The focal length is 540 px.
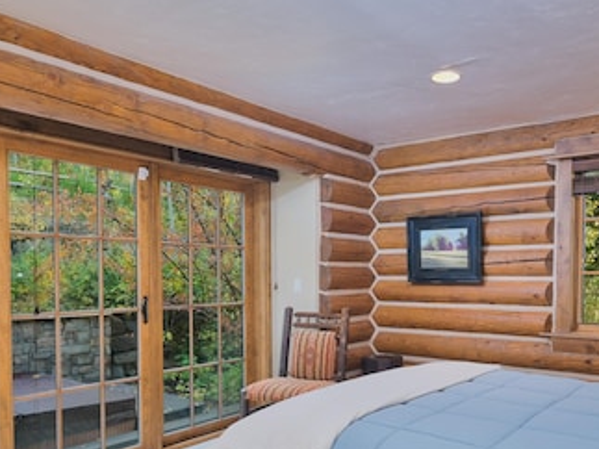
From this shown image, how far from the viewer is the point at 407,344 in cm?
459

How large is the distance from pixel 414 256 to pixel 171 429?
7.87 ft

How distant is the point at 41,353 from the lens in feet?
11.2

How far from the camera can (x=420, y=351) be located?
451 cm

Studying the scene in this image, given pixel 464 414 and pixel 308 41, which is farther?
pixel 308 41

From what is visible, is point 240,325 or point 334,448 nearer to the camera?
point 334,448

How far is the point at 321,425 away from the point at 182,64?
2.21 metres

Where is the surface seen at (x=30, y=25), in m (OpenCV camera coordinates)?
(-1.23, -0.90, 2.80)

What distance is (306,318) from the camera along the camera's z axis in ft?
14.3

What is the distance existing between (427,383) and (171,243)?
2392 millimetres

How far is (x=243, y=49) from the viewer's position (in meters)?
2.98

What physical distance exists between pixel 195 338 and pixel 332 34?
101 inches

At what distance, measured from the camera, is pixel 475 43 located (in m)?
2.80

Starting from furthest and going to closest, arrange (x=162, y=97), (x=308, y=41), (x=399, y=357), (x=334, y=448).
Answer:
1. (x=399, y=357)
2. (x=162, y=97)
3. (x=308, y=41)
4. (x=334, y=448)

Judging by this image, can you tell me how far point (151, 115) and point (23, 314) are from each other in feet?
4.58

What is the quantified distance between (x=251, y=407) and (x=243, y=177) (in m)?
1.89

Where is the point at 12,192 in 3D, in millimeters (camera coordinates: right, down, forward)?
(-1643, -160, 3372)

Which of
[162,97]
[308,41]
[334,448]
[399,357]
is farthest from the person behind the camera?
[399,357]

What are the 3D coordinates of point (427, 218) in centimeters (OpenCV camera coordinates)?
(109, -4, 451)

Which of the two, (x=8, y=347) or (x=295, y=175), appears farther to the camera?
(x=295, y=175)

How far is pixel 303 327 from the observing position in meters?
4.31

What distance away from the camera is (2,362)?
3.20m

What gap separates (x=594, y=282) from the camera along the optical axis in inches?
148
